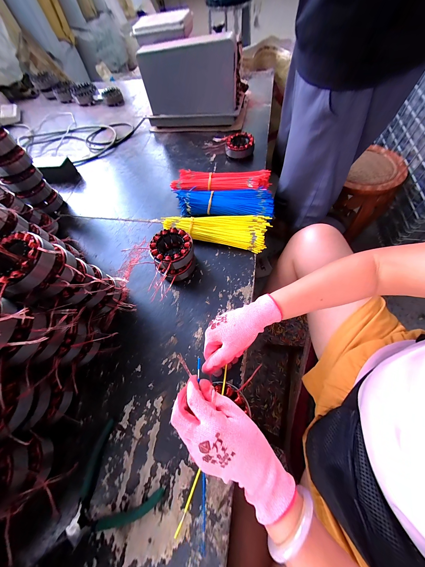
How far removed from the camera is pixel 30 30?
108.6cm

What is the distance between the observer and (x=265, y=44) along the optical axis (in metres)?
0.83

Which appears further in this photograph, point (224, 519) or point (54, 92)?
point (54, 92)

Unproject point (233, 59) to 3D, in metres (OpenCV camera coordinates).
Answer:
(0.060, -0.632, 0.542)

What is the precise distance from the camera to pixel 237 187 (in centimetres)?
49.4

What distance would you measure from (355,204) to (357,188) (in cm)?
6.5

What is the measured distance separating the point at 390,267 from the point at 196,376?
310 millimetres

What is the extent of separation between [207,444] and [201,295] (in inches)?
9.91

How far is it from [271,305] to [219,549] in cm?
31.8

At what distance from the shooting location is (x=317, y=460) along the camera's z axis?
1.036 feet

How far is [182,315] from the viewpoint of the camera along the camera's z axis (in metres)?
0.40

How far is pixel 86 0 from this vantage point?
1414 millimetres

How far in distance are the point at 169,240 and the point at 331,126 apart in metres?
0.40

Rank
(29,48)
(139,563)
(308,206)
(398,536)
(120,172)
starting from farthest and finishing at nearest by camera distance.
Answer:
(29,48) > (120,172) > (308,206) > (139,563) > (398,536)

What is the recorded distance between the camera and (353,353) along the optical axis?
36.7 centimetres

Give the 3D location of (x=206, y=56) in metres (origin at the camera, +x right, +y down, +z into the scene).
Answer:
(-0.017, -0.648, 0.549)

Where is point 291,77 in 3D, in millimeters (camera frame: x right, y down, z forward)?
(178, -462, 430)

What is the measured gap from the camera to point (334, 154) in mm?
421

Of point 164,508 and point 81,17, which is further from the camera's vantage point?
point 81,17

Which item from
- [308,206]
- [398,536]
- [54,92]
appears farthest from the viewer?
[54,92]

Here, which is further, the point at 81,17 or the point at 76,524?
the point at 81,17

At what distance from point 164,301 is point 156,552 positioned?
14.02 inches

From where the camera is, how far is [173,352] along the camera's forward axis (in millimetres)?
366
